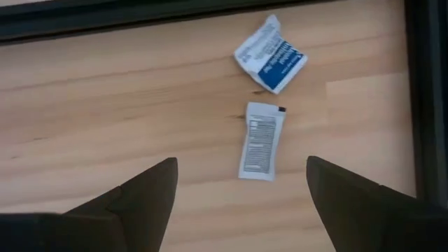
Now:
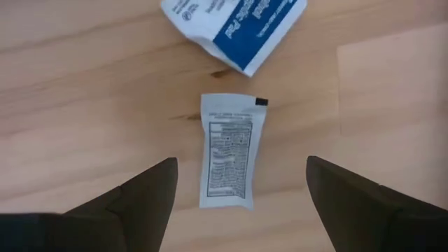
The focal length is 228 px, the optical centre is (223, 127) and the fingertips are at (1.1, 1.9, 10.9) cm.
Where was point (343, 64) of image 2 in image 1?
[329, 92]
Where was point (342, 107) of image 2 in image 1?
[329, 117]
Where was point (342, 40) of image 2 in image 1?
[328, 79]
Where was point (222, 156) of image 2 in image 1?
[256, 142]
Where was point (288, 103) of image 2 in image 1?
[296, 113]
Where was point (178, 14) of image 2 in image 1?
[240, 59]
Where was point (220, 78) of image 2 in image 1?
[259, 94]
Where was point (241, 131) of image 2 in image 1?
[268, 127]
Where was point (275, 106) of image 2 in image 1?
[289, 113]
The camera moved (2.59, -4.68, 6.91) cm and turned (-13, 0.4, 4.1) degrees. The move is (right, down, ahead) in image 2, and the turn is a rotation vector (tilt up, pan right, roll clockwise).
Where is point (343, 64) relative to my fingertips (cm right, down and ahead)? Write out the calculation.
Match in image 1: (329, 92)
Lens distortion: small
Without the rotation = (329, 92) rotated by (13, -0.4, -4.1) degrees = (329, 28)
Parallax in y = 28 − 64 = -36 px
Pixels from centre = 28 − 127 = -99 px
Depth = (focal length × move down − pixels from centre × move ahead) ÷ parallax = (228 × (-4.68) − (-99) × 6.91) ÷ (-36) = (-1067.04 − (-684.09)) ÷ (-36) = -382.95 ÷ (-36) = 10.6 cm
Right of the camera = (x − centre x) × depth ÷ focal length = (343 − 223) × 10.6 ÷ 228 = 5.6 cm
Down from the camera = (y − centre y) × depth ÷ focal length = (64 − 127) × 10.6 ÷ 228 = -2.9 cm
Offset = (right, down, depth) − fingertips = (5.6, -2.9, 10.6) − (1.1, 1.9, 10.9) = (4.5, -4.8, -0.3) cm
Is that point where the fingertips would close? no
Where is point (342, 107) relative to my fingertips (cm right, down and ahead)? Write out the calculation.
Match in image 1: (329, 117)
Lens distortion: small
Without the rotation = (329, 117) rotated by (13, -0.4, -4.1) degrees = (328, 56)
Parallax in y = 56 − 107 = -51 px
Pixels from centre = 56 − 127 = -71 px
Depth = (focal length × move down − pixels from centre × move ahead) ÷ parallax = (228 × (-4.68) − (-71) × 6.91) ÷ (-51) = (-1067.04 − (-490.61)) ÷ (-51) = -576.43 ÷ (-51) = 11.3 cm
Right of the camera = (x − centre x) × depth ÷ focal length = (342 − 223) × 11.3 ÷ 228 = 5.9 cm
Down from the camera = (y − centre y) × depth ÷ focal length = (107 − 127) × 11.3 ÷ 228 = -1.0 cm
Offset = (right, down, depth) − fingertips = (5.9, -1.0, 11.3) − (1.1, 1.9, 10.9) = (4.8, -2.9, 0.4) cm
Is that point where the fingertips would close? no
